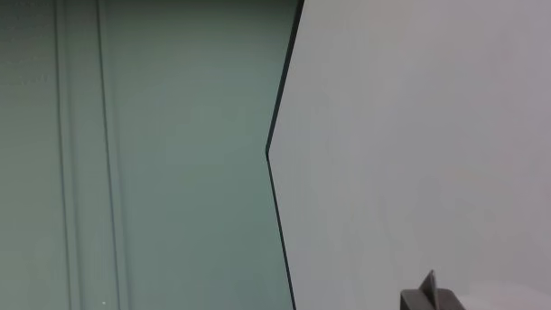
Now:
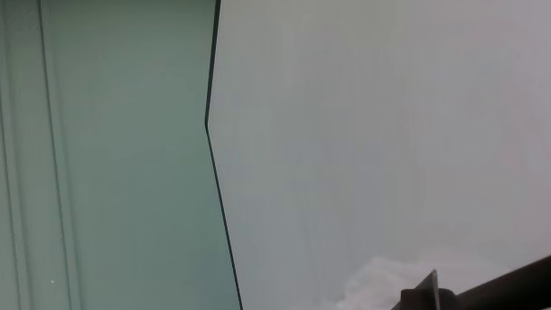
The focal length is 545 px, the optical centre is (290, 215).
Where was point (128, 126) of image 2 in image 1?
[180, 150]
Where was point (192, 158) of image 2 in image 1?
[241, 182]
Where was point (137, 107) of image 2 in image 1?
[189, 131]
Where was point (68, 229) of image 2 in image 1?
[120, 250]
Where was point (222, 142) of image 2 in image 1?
[286, 169]
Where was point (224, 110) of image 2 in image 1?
[291, 138]
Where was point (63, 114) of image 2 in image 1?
[118, 138]
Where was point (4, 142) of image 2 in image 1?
[61, 164]
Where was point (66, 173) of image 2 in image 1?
[119, 196]
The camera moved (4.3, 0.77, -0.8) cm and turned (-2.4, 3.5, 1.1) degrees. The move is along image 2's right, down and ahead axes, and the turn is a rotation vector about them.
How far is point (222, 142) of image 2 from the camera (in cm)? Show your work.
Match in image 1: (286, 169)
Lens distortion: small
Corrected for the turn = (286, 169) rotated by (2.4, -3.5, -1.1) degrees = (251, 146)
Parallax in x = 251 − 222 = 29 px
Pixels from centre = 251 − 290 = -39 px
Depth = (focal length × move right − pixels from centre × move ahead) ÷ parallax = (545 × 4.3 − (-39) × (-0.8)) ÷ 29 = (2343.5 − 31.2) ÷ 29 = 2312.3 ÷ 29 = 79.7 cm
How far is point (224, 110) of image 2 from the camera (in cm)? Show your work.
Match in image 1: (291, 138)
Lens distortion: small
Corrected for the turn = (291, 138) rotated by (2.4, -3.5, -1.1) degrees = (256, 115)
Parallax in x = 256 − 224 = 32 px
Pixels from centre = 256 − 290 = -34 px
Depth = (focal length × move right − pixels from centre × move ahead) ÷ parallax = (545 × 4.3 − (-34) × (-0.8)) ÷ 32 = (2343.5 − 27.2) ÷ 32 = 2316.3 ÷ 32 = 72.4 cm
